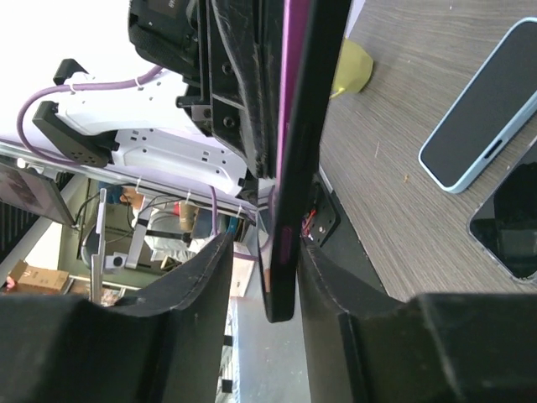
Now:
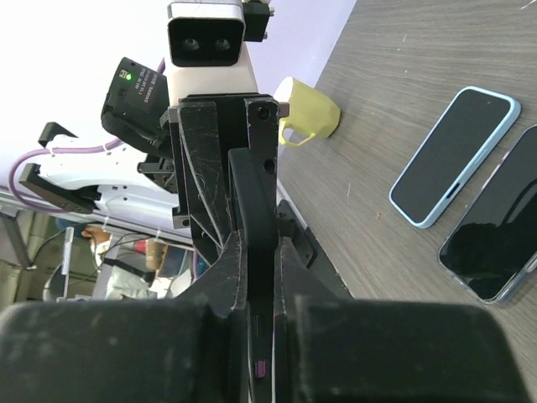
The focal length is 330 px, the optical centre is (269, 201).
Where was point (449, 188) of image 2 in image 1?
[488, 146]
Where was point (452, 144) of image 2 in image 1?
[497, 93]
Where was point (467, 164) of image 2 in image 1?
[513, 117]
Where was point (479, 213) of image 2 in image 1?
[522, 176]
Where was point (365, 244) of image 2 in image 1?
[390, 210]
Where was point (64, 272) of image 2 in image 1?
[98, 231]
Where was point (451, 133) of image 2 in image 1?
[497, 79]
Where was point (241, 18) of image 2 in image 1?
out of view
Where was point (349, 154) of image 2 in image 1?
[380, 111]
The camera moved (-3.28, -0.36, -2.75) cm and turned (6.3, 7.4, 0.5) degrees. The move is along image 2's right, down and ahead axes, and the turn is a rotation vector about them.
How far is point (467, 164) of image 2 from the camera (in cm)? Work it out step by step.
In image 1: (513, 117)
Lens distortion: small
Corrected for the turn = (513, 117) rotated by (-6.3, -7.4, -0.5) degrees = (448, 158)
Parallax in x = 448 - 467 = -19 px
Pixels from centre = 448 - 269 = 179 px
Depth = (focal length * move right - pixels from centre * move ahead) / parallax = (330 * (-3.28) - 179 * (-2.75)) / (-19) = (-1082.4 - (-492.25)) / (-19) = -590.15 / (-19) = 31.1 cm
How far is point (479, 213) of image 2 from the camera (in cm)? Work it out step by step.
In image 1: (522, 176)
Lens distortion: small
Corrected for the turn = (522, 176) rotated by (-6.3, -7.4, -0.5) degrees = (460, 211)
Parallax in x = 460 - 479 = -19 px
Pixels from centre = 460 - 269 = 191 px
Depth = (focal length * move right - pixels from centre * move ahead) / parallax = (330 * (-3.28) - 191 * (-2.75)) / (-19) = (-1082.4 - (-525.25)) / (-19) = -557.15 / (-19) = 29.3 cm
